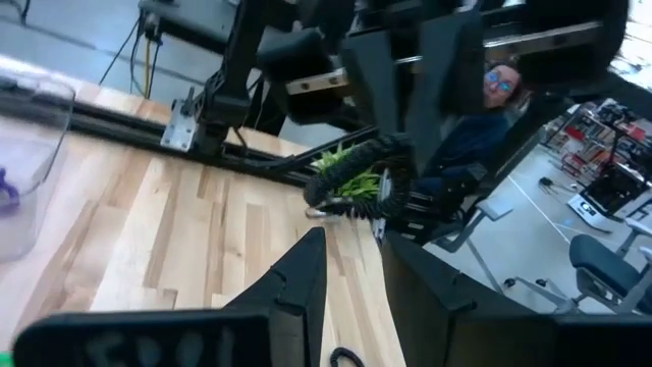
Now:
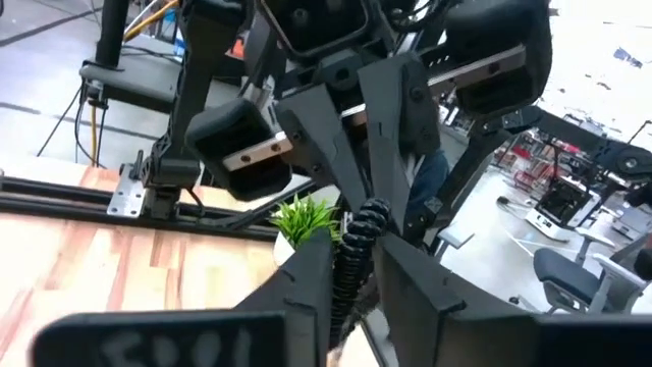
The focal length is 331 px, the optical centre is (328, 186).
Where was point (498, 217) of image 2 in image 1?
[538, 198]
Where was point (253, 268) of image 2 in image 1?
[290, 211]
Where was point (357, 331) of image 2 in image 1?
hidden
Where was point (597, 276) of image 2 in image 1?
[638, 270]
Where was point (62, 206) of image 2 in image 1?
[122, 131]
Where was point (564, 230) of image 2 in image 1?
[609, 221]
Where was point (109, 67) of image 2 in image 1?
[166, 2]
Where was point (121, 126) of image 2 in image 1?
[171, 66]
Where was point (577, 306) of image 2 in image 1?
[609, 297]
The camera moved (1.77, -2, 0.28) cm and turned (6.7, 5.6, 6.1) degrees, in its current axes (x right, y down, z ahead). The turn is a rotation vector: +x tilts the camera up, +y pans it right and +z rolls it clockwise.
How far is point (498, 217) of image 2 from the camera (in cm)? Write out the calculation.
Same point in image 1: (538, 198)
Lens distortion: small
Corrected for the turn = (538, 198) rotated by (-6.7, -5.6, -6.1) degrees = (499, 216)
Parallax in x = 499 - 498 = 1 px, too small to triangulate
Estimated depth ≈ 426.6 cm
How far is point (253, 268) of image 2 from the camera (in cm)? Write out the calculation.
Same point in image 1: (290, 211)
Lens distortion: small
Corrected for the turn = (290, 211) rotated by (-6.7, -5.6, -6.1) degrees = (261, 257)
Parallax in y = 257 - 268 = -11 px
Pixels from centre = 257 - 186 = 71 px
Depth = (focal length * move down - pixels from centre * move ahead) / parallax = (331 * (-2) - 71 * 0.28) / (-11) = (-662 - 19.88) / (-11) = -681.88 / (-11) = 62.0 cm
